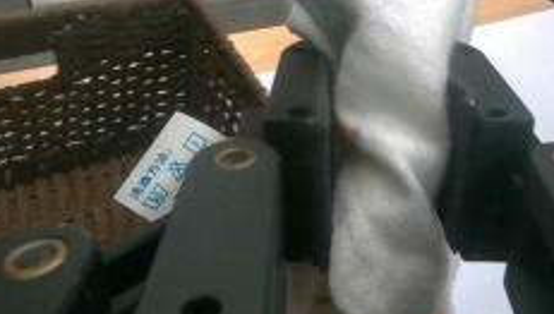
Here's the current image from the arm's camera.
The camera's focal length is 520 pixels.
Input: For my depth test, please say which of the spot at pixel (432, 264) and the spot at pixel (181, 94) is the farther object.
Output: The spot at pixel (181, 94)
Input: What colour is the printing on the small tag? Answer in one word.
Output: Blue
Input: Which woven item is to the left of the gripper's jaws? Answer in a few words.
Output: A brown basket
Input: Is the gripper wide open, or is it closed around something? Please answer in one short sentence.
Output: The gripper is closed around a piece of white fabric.
